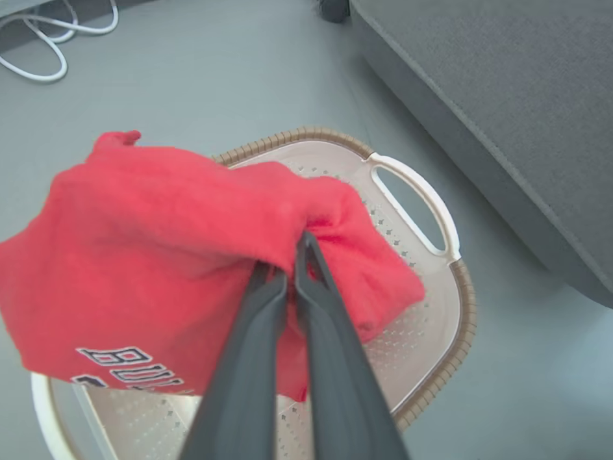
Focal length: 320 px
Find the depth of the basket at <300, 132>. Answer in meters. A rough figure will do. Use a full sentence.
The range from the camera to the basket at <300, 132> is 0.28m.
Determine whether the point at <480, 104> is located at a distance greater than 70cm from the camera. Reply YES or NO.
NO
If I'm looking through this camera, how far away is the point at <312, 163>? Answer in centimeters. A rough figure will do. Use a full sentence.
The point at <312, 163> appears at a camera distance of 31cm.
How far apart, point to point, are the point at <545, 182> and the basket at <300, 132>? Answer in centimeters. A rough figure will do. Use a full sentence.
The straight-line distance between the point at <545, 182> and the basket at <300, 132> is 25cm.
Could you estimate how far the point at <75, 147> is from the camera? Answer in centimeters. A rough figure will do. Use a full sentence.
Measured from the camera, the point at <75, 147> is 41cm away.
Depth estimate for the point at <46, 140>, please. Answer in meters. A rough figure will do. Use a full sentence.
In this image, the depth of the point at <46, 140> is roughly 0.41m.
